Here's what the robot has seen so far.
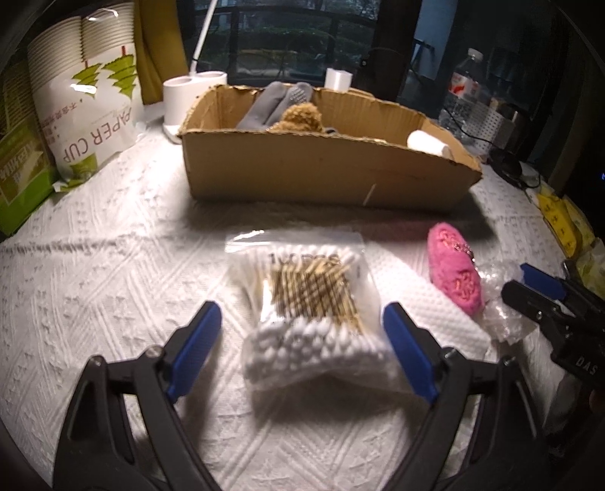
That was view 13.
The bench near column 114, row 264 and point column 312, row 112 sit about 18.8 cm from each other.
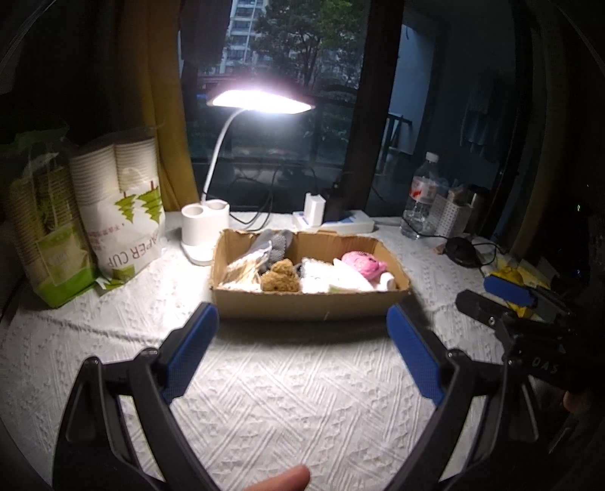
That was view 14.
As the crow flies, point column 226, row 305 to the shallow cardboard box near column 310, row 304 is 10.1 cm.
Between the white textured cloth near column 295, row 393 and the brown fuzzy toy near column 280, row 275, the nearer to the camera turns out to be the white textured cloth.
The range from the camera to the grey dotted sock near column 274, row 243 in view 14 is 33.8 cm.
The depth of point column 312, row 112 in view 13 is 15.7 cm.
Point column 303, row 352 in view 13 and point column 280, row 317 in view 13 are 1.7 cm apart.
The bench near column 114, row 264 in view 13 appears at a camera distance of 12.8 cm.
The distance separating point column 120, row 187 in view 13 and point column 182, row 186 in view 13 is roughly 7.7 cm.
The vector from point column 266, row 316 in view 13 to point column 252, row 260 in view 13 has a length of 3.7 cm.
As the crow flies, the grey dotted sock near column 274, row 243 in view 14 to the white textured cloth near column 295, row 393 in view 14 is 20.8 cm.
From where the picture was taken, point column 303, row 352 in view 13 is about 8.5 cm away.
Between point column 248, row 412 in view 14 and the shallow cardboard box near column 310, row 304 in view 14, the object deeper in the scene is the shallow cardboard box near column 310, row 304 in view 14.
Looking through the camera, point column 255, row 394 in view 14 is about 20.3 cm away.
